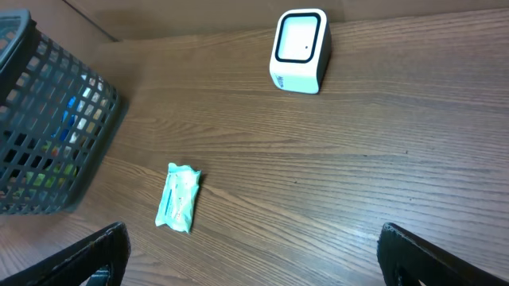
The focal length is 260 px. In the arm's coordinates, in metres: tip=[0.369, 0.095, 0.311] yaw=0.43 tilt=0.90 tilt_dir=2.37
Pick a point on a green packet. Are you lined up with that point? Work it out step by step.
Green packet: at (176, 210)
Going straight down, the gripper lands at: (345, 245)
Error right in the picture ≈ -0.296 m
Error up in the picture ≈ 0.059 m
Picture right, in the arm's axes = (cos(yaw), sin(yaw)) = (cos(0.43), sin(0.43)) = (0.909, 0.417)
Picture up, in the arm's axes = (-sin(yaw), cos(yaw)) = (-0.417, 0.909)
Move = error right × picture right + error up × picture up = -0.296 × (0.909, 0.417) + 0.059 × (-0.417, 0.909) = (-0.294, -0.070) m
Goal = tip + move = (0.369, 0.095) + (-0.294, -0.070) = (0.075, 0.025) m
Length of the move = √((-0.294)² + (-0.070)²) = 0.302 m
Lined up (within 0.02 m)? 0.302 ≥ 0.02, so no
